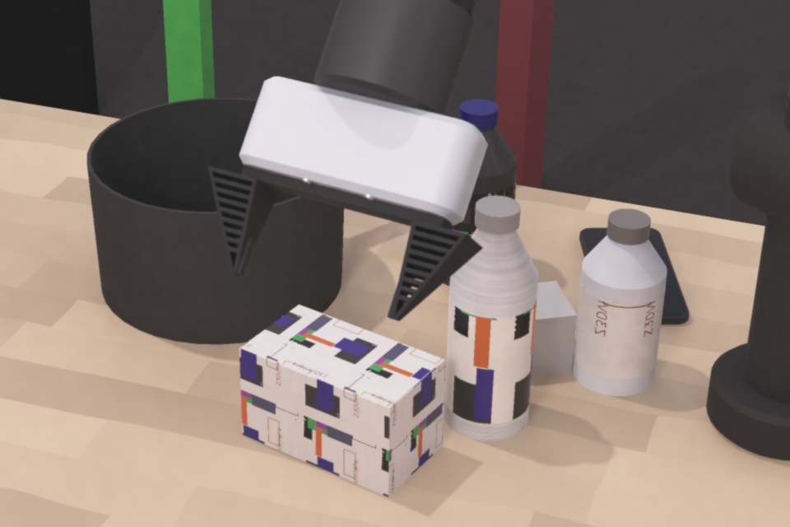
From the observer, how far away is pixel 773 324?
3.625ft

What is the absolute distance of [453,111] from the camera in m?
3.205

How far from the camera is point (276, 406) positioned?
3.638 ft

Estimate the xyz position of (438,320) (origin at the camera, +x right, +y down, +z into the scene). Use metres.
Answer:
(0.034, 0.045, 1.276)

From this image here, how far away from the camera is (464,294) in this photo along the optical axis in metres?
1.090

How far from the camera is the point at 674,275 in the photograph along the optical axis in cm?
132.6

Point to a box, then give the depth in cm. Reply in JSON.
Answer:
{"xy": [342, 398], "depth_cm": 106.9}

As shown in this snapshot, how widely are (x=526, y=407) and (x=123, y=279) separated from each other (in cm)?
32.6

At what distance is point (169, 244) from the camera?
1198 mm

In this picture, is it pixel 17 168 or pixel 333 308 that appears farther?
pixel 17 168

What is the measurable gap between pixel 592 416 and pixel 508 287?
0.144 m

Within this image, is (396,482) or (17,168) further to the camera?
(17,168)

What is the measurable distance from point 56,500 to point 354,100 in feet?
1.388

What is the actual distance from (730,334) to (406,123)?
563mm

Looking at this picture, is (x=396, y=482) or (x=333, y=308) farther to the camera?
(x=333, y=308)

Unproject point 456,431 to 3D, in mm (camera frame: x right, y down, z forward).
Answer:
(43, 119, 1149)

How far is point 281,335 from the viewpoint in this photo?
1119mm

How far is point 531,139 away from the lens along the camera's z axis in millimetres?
2736
